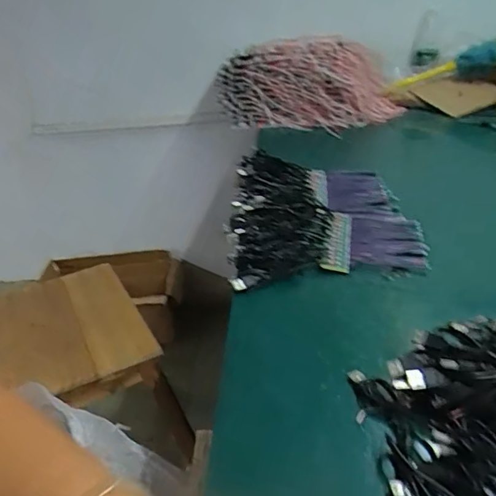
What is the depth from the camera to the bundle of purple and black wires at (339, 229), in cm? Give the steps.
Opposite edges: (225, 230), (422, 232)
True size parallel to the image plane ≈ 29.9 cm
Size in the image = √((422 − 225)² + (232 − 230)²) = 197 px
Focal length ≈ 490 px
Depth = focal length × true size / size in the image = 490 × 29.9 / 197 = 74.4 cm
